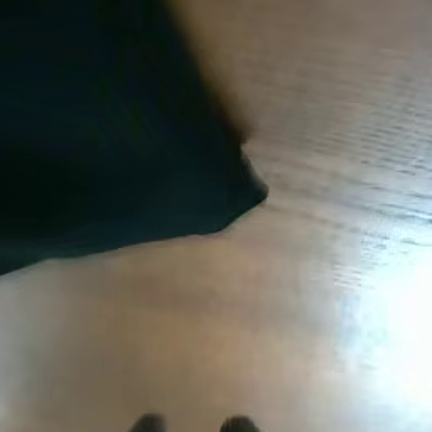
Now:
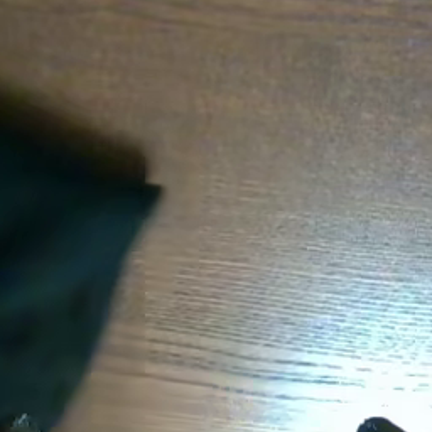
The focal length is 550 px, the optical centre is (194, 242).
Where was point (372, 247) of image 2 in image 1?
out of view
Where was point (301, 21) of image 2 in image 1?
out of view
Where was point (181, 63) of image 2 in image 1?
out of view
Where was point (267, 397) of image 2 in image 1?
[390, 240]
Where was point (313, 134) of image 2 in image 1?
out of view
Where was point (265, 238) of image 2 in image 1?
out of view
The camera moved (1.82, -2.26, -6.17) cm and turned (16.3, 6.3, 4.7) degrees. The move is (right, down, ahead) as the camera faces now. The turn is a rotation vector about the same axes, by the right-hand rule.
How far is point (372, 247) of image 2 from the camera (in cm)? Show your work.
In image 1: out of view, so can't triangulate
Estimated depth ≈ 24.8 cm
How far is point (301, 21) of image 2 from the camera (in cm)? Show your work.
In image 1: out of view, so can't triangulate
Estimated depth ≈ 21.7 cm
